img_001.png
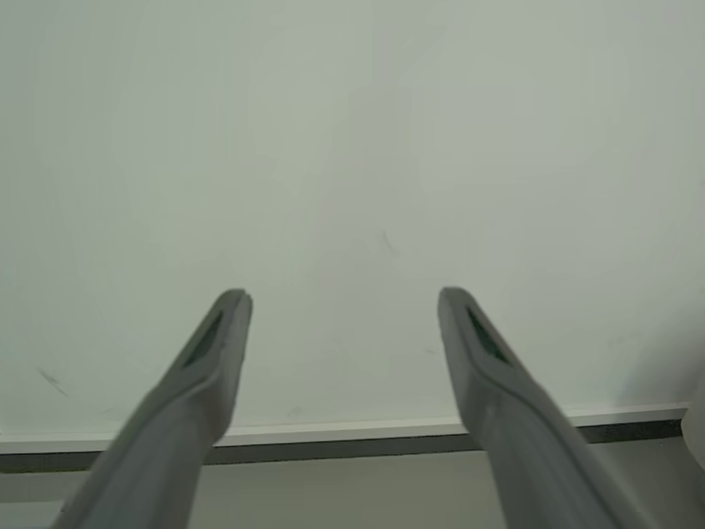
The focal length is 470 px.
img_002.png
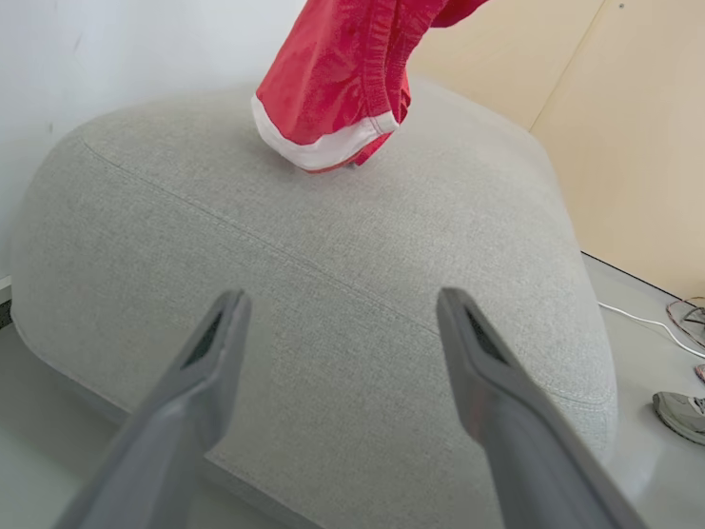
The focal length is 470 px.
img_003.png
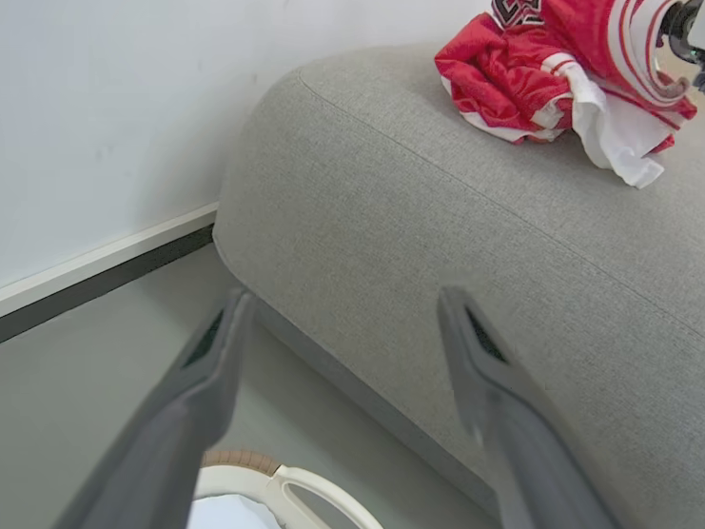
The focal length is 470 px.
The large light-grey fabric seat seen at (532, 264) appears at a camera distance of 0.36 meters.
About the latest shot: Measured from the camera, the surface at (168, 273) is 0.63 meters away.
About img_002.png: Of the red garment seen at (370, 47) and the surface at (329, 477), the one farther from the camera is the surface at (329, 477).
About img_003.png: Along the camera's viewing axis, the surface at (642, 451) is 0.35 meters out.
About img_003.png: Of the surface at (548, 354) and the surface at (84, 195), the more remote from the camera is the surface at (84, 195).
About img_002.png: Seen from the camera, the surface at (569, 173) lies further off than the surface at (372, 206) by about 1.09 meters.
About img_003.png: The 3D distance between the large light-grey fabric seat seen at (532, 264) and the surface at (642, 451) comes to 0.16 meters.
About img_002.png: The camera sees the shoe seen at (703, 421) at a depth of 0.93 meters.
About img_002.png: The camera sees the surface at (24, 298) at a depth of 0.42 meters.
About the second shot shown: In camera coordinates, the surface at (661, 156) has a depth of 1.42 meters.
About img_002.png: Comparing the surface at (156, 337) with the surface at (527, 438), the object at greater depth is the surface at (156, 337).
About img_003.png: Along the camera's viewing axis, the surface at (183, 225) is 0.62 meters out.
